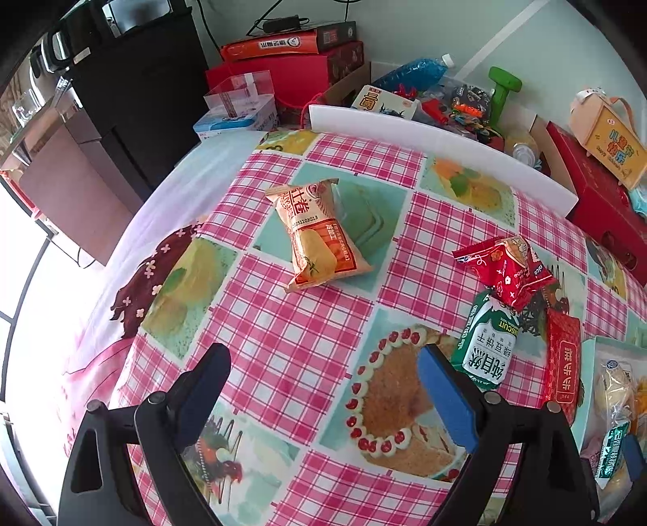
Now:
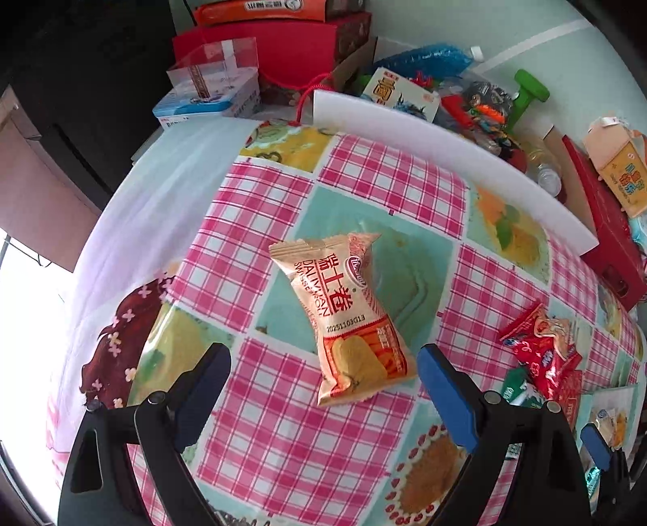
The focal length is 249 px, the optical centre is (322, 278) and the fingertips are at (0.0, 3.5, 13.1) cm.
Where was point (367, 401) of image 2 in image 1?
[330, 299]
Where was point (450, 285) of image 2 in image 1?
[404, 219]
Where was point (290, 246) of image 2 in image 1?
[277, 189]
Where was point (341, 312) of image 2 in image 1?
[301, 213]
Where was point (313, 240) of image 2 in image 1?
[293, 186]
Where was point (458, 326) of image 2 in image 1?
[414, 250]
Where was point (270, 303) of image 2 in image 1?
[265, 230]
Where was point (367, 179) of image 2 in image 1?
[340, 156]
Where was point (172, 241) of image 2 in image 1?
[204, 203]
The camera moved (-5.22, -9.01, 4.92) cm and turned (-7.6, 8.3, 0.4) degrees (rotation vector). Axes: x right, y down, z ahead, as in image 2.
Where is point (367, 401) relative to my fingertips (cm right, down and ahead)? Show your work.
Same point in image 1: (330, 299)
Lens distortion: too large to triangulate
Depth ≈ 14.8 cm
Right of the camera ≈ 3.0 cm
Down from the camera ≈ 8.1 cm
From the fingertips = (right, down, depth) - fingertips = (3.0, 8.1, 14.8) - (0.0, 3.5, 13.1) = (3.0, 4.6, 1.7) cm
Between the fingers? no
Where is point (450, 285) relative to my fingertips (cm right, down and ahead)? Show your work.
Same point in image 1: (404, 219)
Lens distortion: small
Without the rotation = (404, 219) rotated by (7.6, -8.3, -0.4) degrees = (367, 185)
Parallax in y = 185 - 285 = -100 px
Pixels from centre = 185 - 278 = -93 px
Depth = (focal length · move down - pixels from centre · move ahead) / parallax = (249 · (-9.01) - (-93) · 4.92) / (-100) = (-2243.49 - (-457.56)) / (-100) = -1785.93 / (-100) = 17.9 cm
Right of the camera ≈ 10.2 cm
Down from the camera ≈ 0.6 cm
From the fingertips = (right, down, depth) - fingertips = (10.2, 0.6, 17.9) - (0.0, 3.5, 13.1) = (10.2, -2.9, 4.8) cm
Between the fingers? no
